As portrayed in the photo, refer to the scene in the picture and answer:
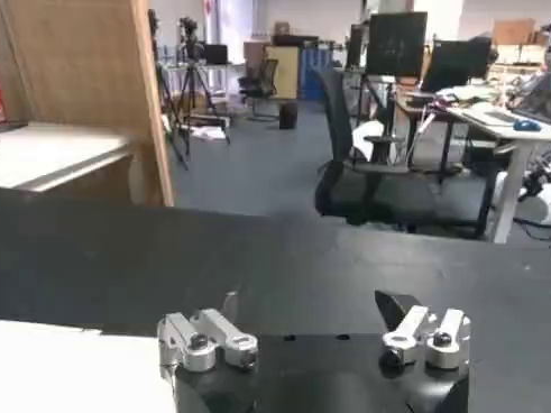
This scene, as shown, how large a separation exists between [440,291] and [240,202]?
2.350 meters

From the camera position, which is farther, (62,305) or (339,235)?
(339,235)

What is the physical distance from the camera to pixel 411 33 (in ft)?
6.966

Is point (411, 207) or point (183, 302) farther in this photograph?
point (411, 207)

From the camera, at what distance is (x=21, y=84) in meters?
1.520

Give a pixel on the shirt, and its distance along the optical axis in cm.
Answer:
(31, 366), 31.2 cm

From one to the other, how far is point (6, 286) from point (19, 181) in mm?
485

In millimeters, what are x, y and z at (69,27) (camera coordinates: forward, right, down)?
(1373, -757, -657)

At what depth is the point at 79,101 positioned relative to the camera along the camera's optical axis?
57.61 inches

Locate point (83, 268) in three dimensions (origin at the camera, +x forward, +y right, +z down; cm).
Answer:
(47.3, -24.4, 7.9)

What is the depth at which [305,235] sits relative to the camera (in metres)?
0.563

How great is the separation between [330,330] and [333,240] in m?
0.194

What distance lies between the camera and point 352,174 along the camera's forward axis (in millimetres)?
1663

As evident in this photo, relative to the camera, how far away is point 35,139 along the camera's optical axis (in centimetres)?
120.5

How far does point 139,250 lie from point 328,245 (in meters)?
0.266

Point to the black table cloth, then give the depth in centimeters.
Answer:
(64,253), 51.1 centimeters

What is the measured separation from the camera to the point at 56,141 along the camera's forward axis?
3.863 feet

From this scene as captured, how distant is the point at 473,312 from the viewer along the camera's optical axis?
38.9 cm
